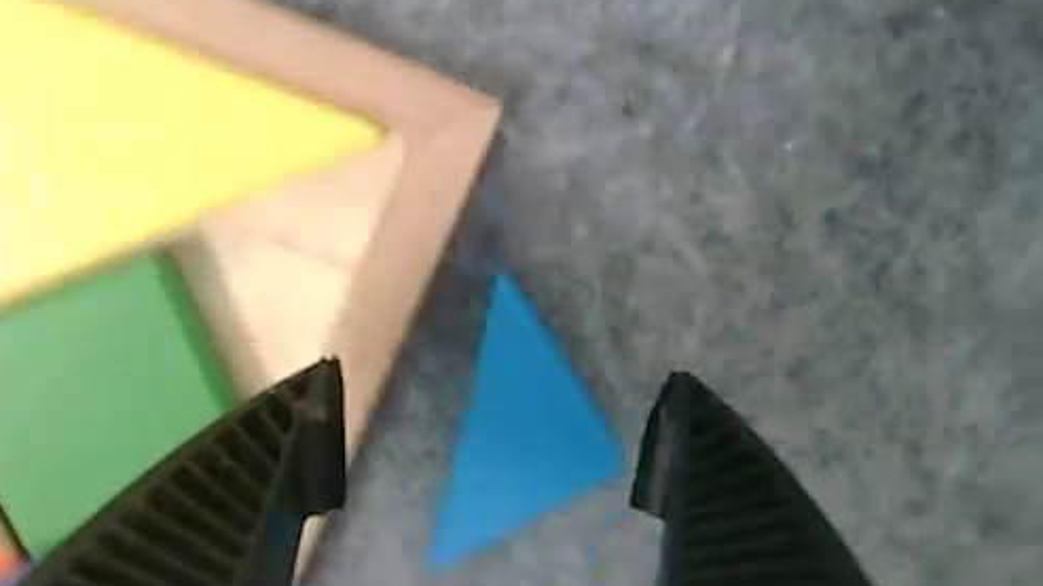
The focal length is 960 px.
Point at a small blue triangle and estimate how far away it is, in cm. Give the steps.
Pixel: (519, 434)
Opposite edges: (461, 416), (625, 457)
Size in pixels = sqrt((625 - 461)**2 + (457 - 416)**2) = 169 px
Actual size ~ 2.6 cm
Distance = focal length * actual size / size in pixels = 960 * 2.6 / 169 = 14.8 cm
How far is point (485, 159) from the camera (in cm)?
14.1
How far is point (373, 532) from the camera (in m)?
0.153
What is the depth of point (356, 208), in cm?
13.9
